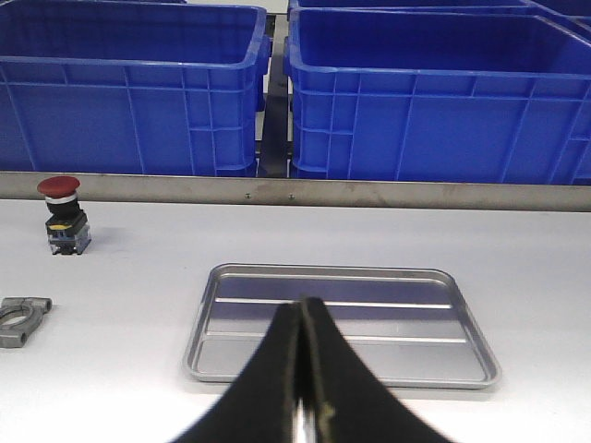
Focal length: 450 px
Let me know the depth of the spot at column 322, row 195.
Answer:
60.4 centimeters
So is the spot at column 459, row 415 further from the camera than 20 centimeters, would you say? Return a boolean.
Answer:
true
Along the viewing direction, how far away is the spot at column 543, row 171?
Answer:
59.4 centimeters
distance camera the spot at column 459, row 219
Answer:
57.9 centimeters
